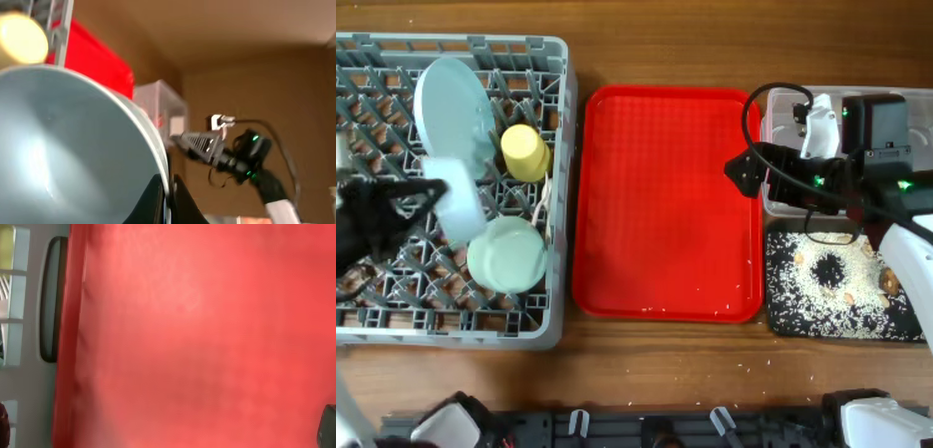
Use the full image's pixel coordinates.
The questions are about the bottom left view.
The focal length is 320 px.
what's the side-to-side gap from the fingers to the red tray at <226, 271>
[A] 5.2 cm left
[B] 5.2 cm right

[B]

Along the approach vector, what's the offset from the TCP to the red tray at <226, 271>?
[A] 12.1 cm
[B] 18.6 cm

[B]

